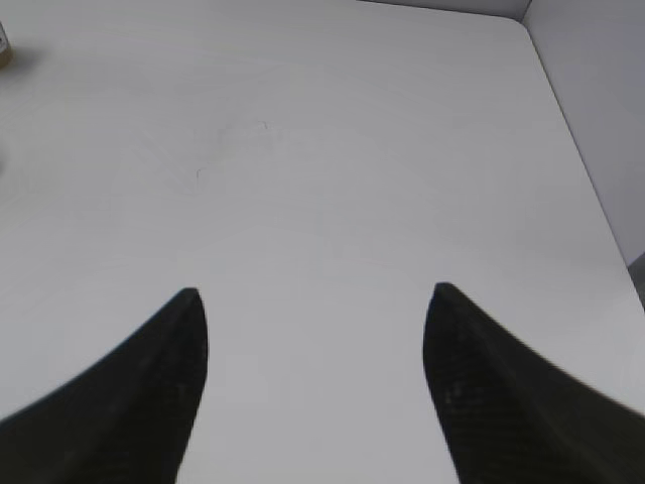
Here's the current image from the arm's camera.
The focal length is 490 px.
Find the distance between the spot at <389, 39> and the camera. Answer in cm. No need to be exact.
58 centimeters
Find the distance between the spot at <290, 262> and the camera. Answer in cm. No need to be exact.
38 centimeters
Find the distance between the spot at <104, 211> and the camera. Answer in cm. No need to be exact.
39 centimeters
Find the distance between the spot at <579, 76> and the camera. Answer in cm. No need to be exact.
50 centimeters
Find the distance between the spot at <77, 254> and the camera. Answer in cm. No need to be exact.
37 centimeters
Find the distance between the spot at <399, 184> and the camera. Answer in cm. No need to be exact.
44 centimeters
